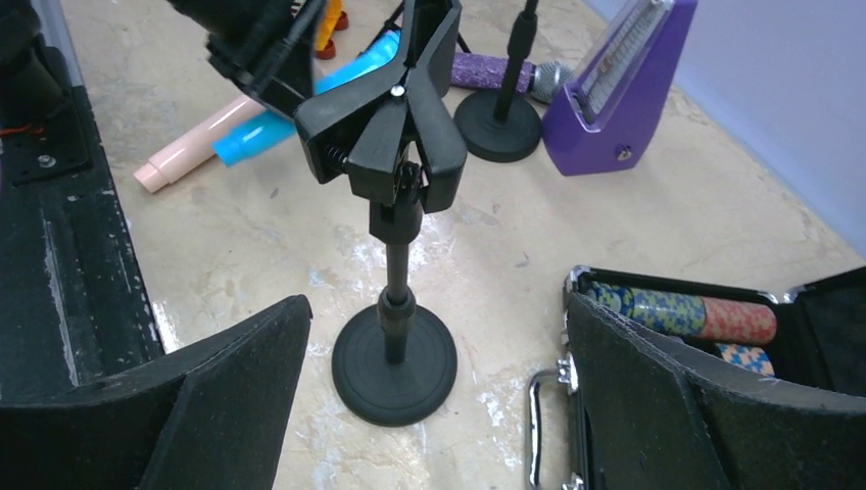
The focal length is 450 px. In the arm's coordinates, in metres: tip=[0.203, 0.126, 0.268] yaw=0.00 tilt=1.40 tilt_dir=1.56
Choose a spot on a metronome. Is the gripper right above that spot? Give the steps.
Metronome: pixel (603, 116)
Where the gripper would land: (408, 456)
Offset right in the picture ≈ 0.187 m
Offset up in the picture ≈ 0.316 m
Picture right, in the arm's axes = (cos(yaw), sin(yaw)) = (cos(0.00), sin(0.00)) = (1.000, 0.000)
Picture up, in the arm's axes = (-sin(yaw), cos(yaw)) = (0.000, 1.000)
Move = offset right · picture right + offset up · picture up = 0.187 · (1.000, 0.000) + 0.316 · (0.000, 1.000) = (0.187, 0.316) m
Goal = tip + move = (0.203, 0.126) + (0.187, 0.316) = (0.390, 0.442) m
Distance to move = √(0.187² + 0.316²) = 0.367 m
Lined up (within 0.02 m)? 0.367 ≥ 0.02, so no
